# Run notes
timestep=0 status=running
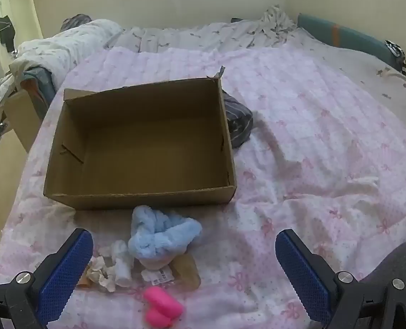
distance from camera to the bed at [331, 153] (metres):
0.38
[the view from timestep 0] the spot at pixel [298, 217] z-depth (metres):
0.30
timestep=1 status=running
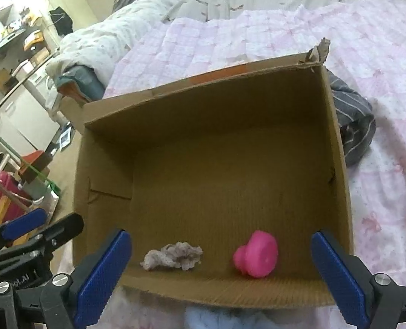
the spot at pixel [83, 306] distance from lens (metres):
0.06
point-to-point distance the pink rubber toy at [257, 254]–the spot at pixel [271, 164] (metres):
0.11
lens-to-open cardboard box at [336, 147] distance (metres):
0.15
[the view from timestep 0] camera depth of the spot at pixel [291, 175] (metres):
0.37
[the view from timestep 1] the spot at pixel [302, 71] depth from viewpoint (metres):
0.17
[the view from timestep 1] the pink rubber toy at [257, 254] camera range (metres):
0.20
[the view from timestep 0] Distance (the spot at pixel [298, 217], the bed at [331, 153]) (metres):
0.17
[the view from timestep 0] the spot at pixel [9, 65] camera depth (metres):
0.48
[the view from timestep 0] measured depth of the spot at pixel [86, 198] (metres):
0.28
